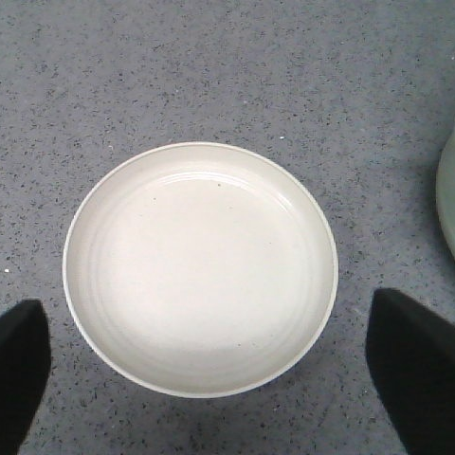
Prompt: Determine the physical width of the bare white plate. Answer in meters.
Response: 0.190 metres

